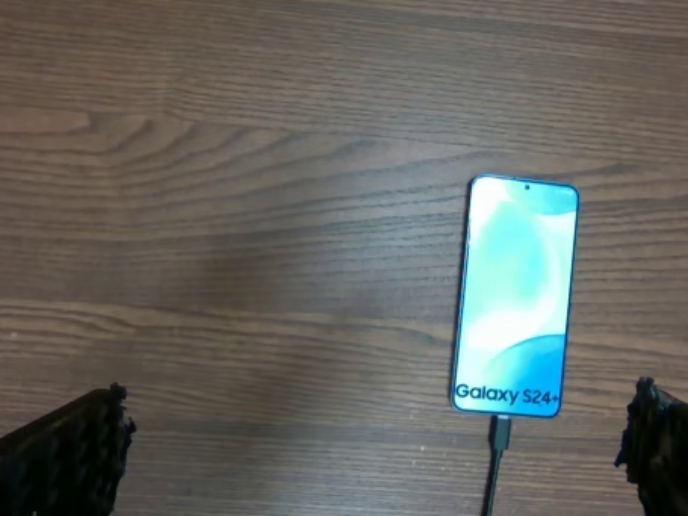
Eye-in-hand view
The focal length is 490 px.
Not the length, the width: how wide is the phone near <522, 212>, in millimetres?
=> Maybe 74 millimetres.
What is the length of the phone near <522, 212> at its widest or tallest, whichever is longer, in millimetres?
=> Roughly 156 millimetres.
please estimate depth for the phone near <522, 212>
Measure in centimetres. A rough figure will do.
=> About 33 centimetres from the camera.
